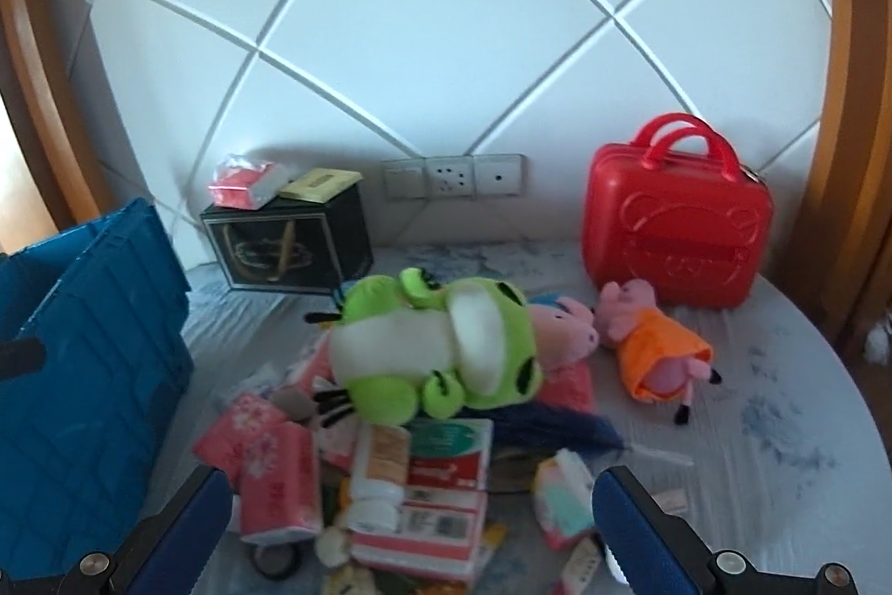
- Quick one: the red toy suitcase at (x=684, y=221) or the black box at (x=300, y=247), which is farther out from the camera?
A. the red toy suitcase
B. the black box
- B.
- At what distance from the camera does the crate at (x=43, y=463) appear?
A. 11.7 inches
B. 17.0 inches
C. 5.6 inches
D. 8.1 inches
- A.
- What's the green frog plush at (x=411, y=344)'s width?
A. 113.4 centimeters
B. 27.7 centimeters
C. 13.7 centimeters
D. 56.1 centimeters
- C.
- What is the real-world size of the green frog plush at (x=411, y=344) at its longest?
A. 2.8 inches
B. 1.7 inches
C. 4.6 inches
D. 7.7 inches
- D.
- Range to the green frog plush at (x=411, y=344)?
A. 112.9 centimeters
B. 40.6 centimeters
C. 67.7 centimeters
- B.
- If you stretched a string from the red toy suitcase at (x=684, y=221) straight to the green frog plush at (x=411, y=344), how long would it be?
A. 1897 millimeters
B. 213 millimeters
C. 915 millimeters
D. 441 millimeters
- D.
